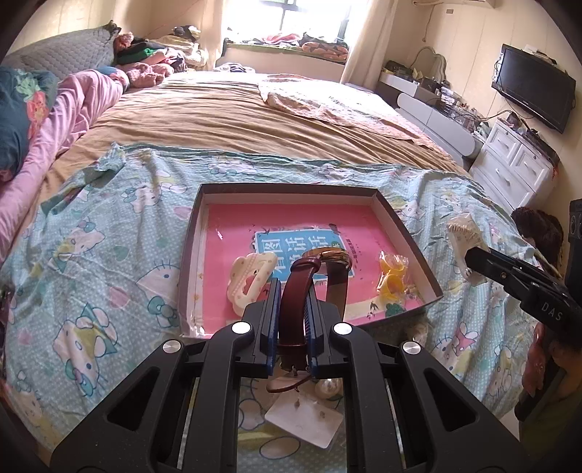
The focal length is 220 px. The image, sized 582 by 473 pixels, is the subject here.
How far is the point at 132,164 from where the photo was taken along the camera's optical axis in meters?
0.384

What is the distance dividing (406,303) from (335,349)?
0.794ft

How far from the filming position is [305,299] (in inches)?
3.92

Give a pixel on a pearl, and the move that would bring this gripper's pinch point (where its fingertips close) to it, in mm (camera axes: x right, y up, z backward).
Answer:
[329,388], offset (34, -102, -29)

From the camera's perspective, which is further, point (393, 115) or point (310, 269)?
point (393, 115)

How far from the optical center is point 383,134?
2.374 ft

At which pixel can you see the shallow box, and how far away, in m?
(405,234), 0.316 m

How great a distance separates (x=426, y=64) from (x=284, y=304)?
331.7 cm

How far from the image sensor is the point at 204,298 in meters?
0.227

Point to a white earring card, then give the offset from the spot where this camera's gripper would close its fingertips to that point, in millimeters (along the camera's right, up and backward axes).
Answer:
(304, 418), offset (13, -135, -21)

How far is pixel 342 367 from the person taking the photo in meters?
0.065

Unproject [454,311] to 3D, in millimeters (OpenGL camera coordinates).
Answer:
(246, -119, -255)

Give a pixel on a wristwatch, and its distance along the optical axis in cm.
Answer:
(297, 302), 9.7 cm

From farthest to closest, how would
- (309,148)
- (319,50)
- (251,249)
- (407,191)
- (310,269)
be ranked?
(319,50), (309,148), (407,191), (251,249), (310,269)

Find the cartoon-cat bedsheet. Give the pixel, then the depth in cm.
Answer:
[109,262], 22.8 cm

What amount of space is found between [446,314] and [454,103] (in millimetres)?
2197

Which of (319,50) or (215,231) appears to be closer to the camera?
(215,231)

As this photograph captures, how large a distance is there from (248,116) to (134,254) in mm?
563

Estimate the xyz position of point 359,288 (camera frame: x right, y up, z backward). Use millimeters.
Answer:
(88, -71, -269)

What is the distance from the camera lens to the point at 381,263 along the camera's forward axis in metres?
0.289

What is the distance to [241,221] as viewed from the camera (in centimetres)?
31.7

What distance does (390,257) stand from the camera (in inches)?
11.60
